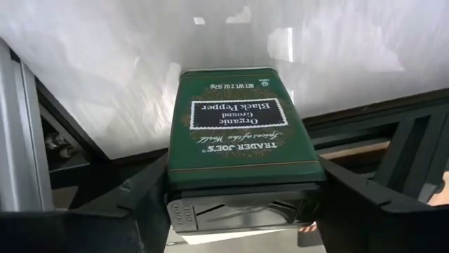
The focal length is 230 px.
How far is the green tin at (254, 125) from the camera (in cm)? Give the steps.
True span ≈ 5.7 cm
Endpoints: (171, 131), (302, 123)
Span in the image = √((302 − 171)² + (131 − 123)²) = 131 px
Depth = focal length × true span / span in the image = 230 × 5.7 / 131 = 10.0 cm
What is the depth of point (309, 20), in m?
0.13
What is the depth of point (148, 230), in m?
0.07
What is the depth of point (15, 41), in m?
0.12
